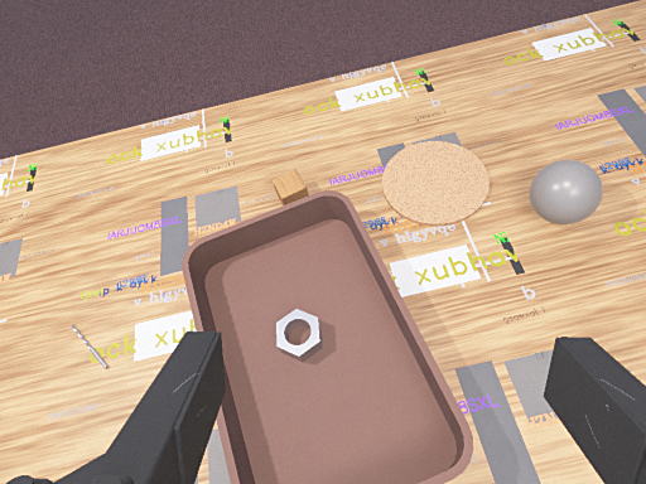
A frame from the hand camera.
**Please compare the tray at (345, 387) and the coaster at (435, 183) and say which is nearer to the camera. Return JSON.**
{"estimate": "tray"}

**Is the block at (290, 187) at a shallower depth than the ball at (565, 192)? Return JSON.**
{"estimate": false}

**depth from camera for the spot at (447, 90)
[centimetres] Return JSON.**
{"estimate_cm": 46.0}

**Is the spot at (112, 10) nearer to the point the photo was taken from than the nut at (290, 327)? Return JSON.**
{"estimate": false}

